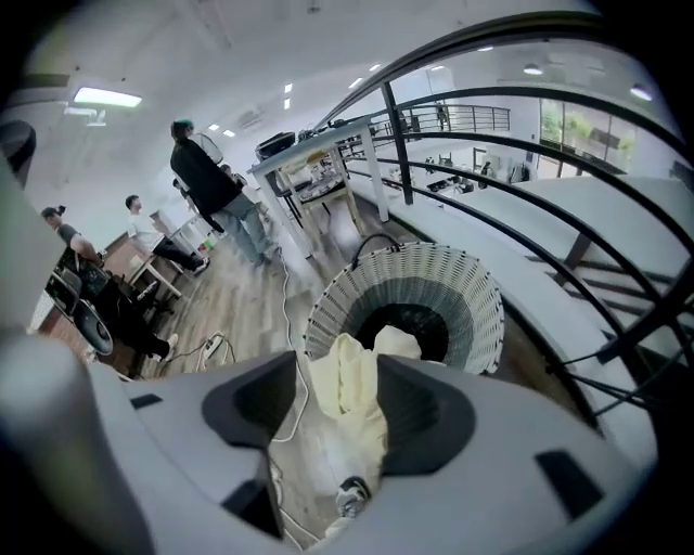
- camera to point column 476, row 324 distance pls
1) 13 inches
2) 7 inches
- 1
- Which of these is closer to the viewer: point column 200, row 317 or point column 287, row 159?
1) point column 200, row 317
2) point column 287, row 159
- 2
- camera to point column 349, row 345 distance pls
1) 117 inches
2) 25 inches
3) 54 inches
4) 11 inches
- 4
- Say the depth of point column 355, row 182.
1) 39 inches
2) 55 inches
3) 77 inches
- 3
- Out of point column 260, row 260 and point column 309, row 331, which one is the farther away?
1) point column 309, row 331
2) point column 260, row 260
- 2
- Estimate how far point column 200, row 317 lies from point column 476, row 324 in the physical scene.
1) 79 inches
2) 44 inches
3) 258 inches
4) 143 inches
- 1
